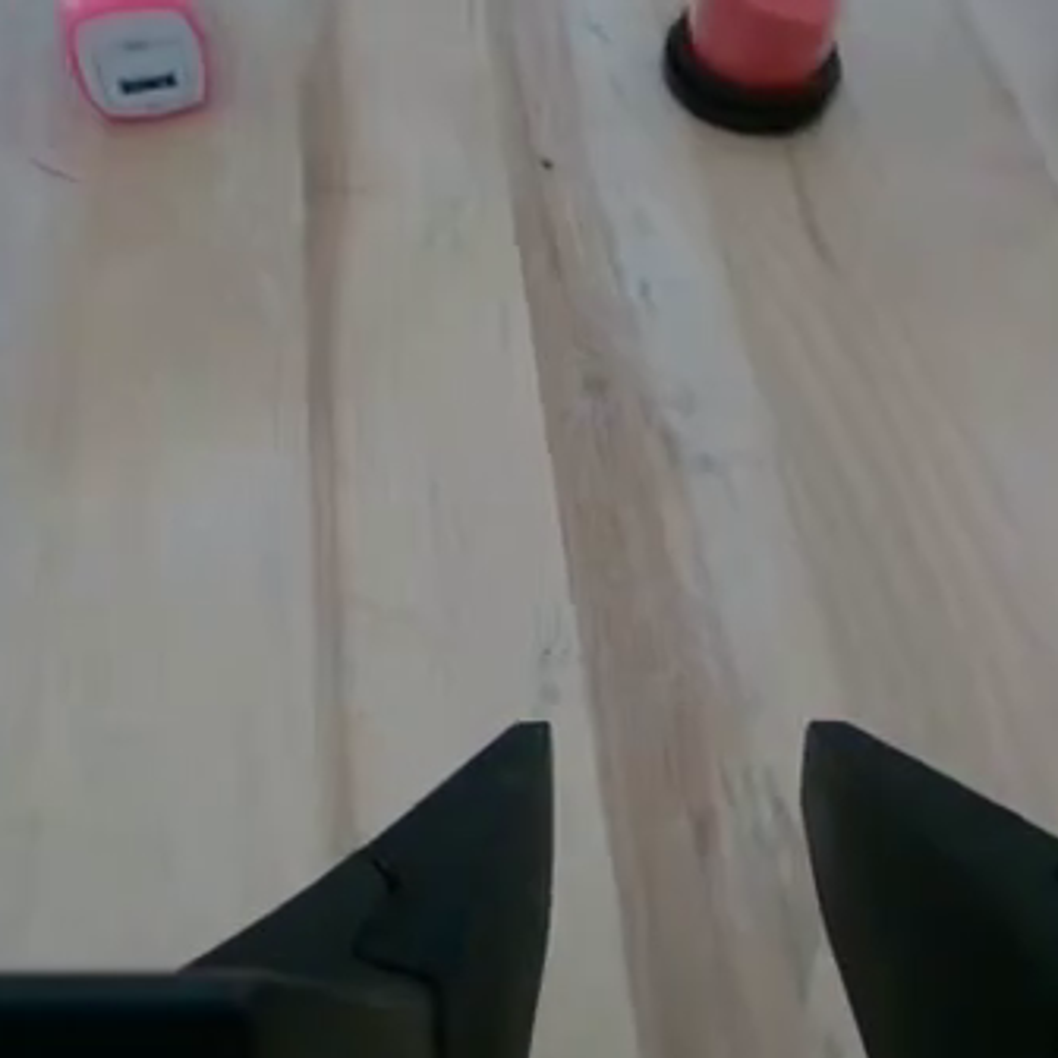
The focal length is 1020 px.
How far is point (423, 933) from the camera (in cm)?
6.2
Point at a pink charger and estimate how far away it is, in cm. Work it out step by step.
Pixel: (124, 77)
Opposite edges: (67, 59), (206, 59)
Span in the image = 206 - 67 = 139 px
Actual span ≈ 2.9 cm
Distance = focal length * actual span / span in the image = 1020 * 2.9 / 139 = 21.3 cm
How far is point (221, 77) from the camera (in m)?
0.24
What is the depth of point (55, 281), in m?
0.21
